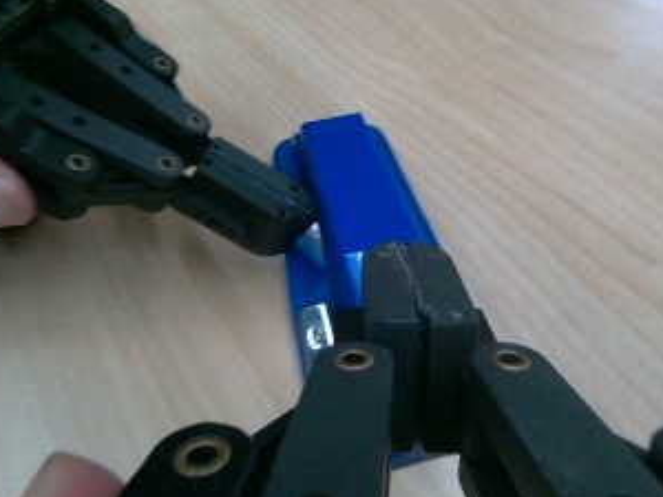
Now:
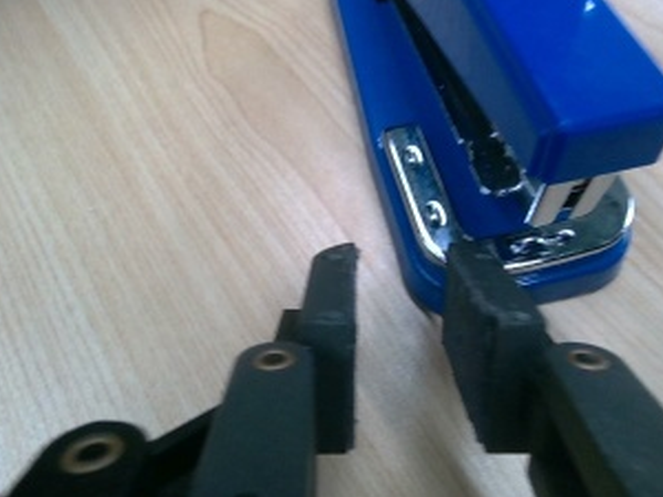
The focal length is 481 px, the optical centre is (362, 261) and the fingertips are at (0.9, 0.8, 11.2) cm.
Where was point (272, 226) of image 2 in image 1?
[207, 388]
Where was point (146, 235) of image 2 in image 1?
[103, 395]
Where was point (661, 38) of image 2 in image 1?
[554, 201]
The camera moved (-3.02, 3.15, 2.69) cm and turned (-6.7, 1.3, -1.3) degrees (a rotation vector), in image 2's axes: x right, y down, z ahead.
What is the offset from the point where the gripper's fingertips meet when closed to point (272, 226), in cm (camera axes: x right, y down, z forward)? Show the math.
Same point in image 1: (207, 388)
Lens distortion: small
Without the rotation = (207, 388) rotated by (6.7, -1.3, 1.3) degrees = (196, 327)
Disparity in y = 327 - 226 = 101 px
Pixels from centre = 327 - 261 = 66 px
Depth = (focal length · move down - pixels from centre · move ahead) / disparity = (481 · 3.15 - 66 · 2.69) / 101 = (1515.15 - 177.54) / 101 = 1337.61 / 101 = 13.2 cm
Right of the camera = (x - centre x) · depth / focal length = (272 - 362) · 13.2 / 481 = -2.5 cm
Down from the camera = (y - centre y) · depth / focal length = (226 - 261) · 13.2 / 481 = -1.0 cm
Offset = (right, down, depth) - fingertips = (-2.5, -1.0, 13.2) - (0.9, 0.8, 11.2) = (-3.4, -1.8, 2.0) cm
Is that point where the fingertips would close? no
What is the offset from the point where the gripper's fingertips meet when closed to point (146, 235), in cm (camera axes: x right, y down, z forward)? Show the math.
Same point in image 1: (103, 395)
Lens distortion: small
Without the rotation = (103, 395) rotated by (6.7, -1.3, 1.3) degrees = (93, 331)
Disparity in y = 331 - 235 = 96 px
Pixels from centre = 331 - 261 = 70 px
Depth = (focal length · move down - pixels from centre · move ahead) / disparity = (481 · 3.15 - 70 · 2.69) / 96 = (1515.15 - 188.3) / 96 = 1326.85 / 96 = 13.8 cm
Right of the camera = (x - centre x) · depth / focal length = (146 - 362) · 13.8 / 481 = -6.2 cm
Down from the camera = (y - centre y) · depth / focal length = (235 - 261) · 13.8 / 481 = -0.7 cm
Offset = (right, down, depth) - fingertips = (-6.2, -0.7, 13.8) - (0.9, 0.8, 11.2) = (-7.1, -1.5, 2.6) cm
Is that point where the fingertips would close? no
